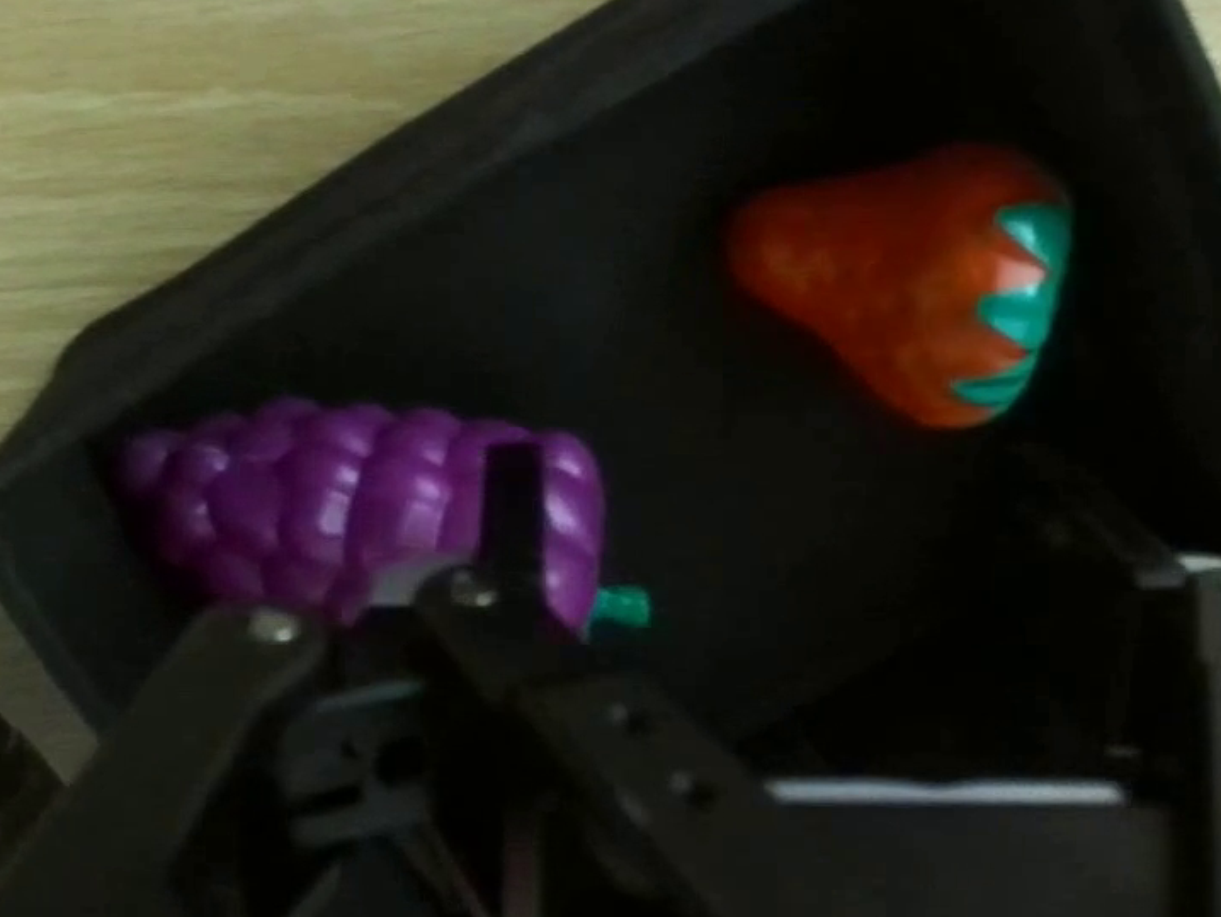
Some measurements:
- farther object (the box | the red strawberry): the red strawberry
